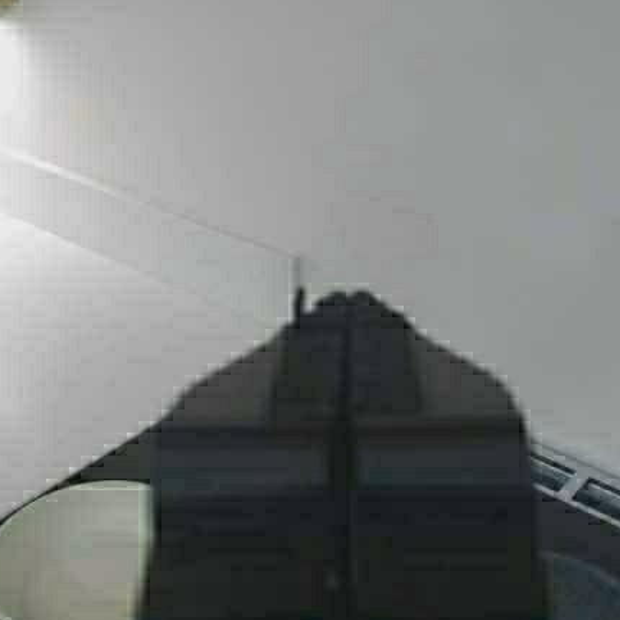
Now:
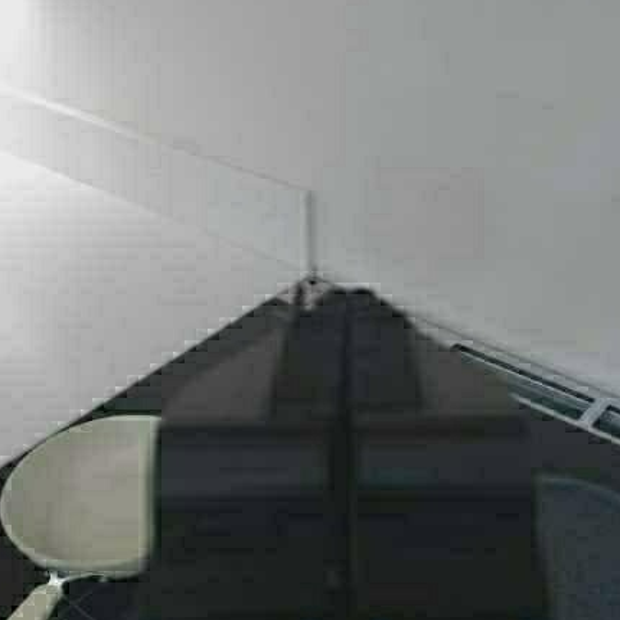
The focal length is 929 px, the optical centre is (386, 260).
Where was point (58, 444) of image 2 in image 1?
[35, 512]
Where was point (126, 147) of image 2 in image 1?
[113, 207]
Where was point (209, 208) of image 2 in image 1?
[194, 269]
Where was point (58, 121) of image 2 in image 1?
[47, 180]
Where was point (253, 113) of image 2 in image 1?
[238, 178]
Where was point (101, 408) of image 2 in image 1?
[77, 477]
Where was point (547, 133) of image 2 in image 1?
[522, 208]
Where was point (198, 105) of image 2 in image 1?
[184, 170]
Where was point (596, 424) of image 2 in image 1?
[575, 496]
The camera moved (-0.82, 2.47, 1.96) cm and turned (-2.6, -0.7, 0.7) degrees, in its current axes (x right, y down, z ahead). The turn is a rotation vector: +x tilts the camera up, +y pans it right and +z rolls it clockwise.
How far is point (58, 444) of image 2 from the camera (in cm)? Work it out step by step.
In image 1: (35, 512)
Lens distortion: small
Corrected for the turn = (35, 512) rotated by (2.6, 0.7, -0.7) degrees = (55, 470)
Shift in y = 470 - 444 = 26 px
Pixels from centre = 470 - 260 = 210 px
Depth = (focal length × move down - pixels from centre × move ahead) / shift = (929 × 2.47 - 210 × 1.96) / 26 = (2294.63 - 411.6) / 26 = 1883.03 / 26 = 72.4 cm
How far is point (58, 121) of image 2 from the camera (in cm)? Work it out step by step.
In image 1: (47, 180)
Lens distortion: small
Corrected for the turn = (47, 180) rotated by (2.6, 0.7, -0.7) degrees = (57, 142)
Shift in y = 142 - 121 = 21 px
Pixels from centre = 142 - 260 = -118 px
Depth = (focal length × move down - pixels from centre × move ahead) / shift = (929 × 2.47 - (-118) × 1.96) / 21 = (2294.63 - (-231.28)) / 21 = 2525.91 / 21 = 120.3 cm
